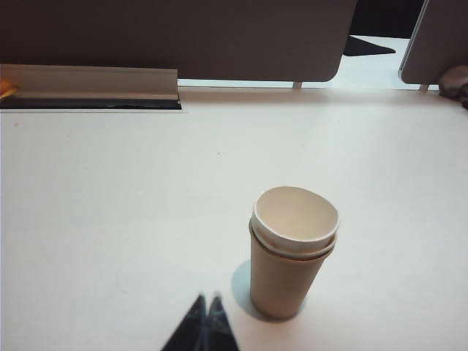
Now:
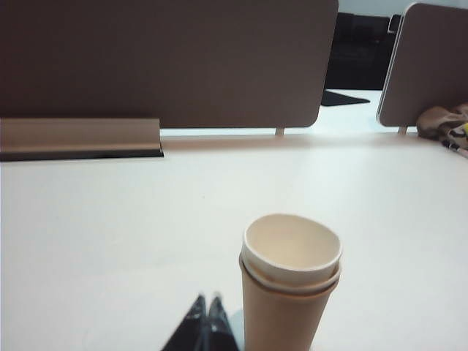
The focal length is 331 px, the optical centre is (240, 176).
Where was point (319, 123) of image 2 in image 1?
[339, 75]
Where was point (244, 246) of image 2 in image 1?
[254, 215]
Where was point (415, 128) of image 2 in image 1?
[437, 86]
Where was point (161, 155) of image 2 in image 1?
[179, 107]
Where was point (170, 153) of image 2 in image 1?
[187, 105]
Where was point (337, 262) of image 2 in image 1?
[333, 234]
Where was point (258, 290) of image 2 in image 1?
[263, 252]
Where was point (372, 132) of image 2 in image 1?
[392, 89]
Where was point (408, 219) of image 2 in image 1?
[412, 185]
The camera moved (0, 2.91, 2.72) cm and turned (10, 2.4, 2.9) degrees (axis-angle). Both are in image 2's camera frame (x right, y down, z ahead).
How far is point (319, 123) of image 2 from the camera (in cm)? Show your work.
In image 1: (339, 75)
Lens distortion: small
Without the rotation = (339, 75) rotated by (-10, -2.4, -2.9) degrees = (317, 132)
Disparity in y = 132 − 123 = 9 px, too small to triangulate
Depth ≈ 103.3 cm
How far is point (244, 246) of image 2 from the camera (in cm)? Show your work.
In image 1: (254, 215)
Lens distortion: small
Without the rotation = (254, 215) rotated by (-10, -2.4, -2.9) degrees = (244, 275)
Disparity in y = 275 − 246 = 29 px
Pixels from centre = 275 − 176 = 99 px
Depth = (focal length × move down − pixels from centre × move ahead) ÷ disparity = (331 × 2.91 − 99 × 2.72) ÷ 29 = (963.21 − 269.28) ÷ 29 = 693.93 ÷ 29 = 23.9 cm
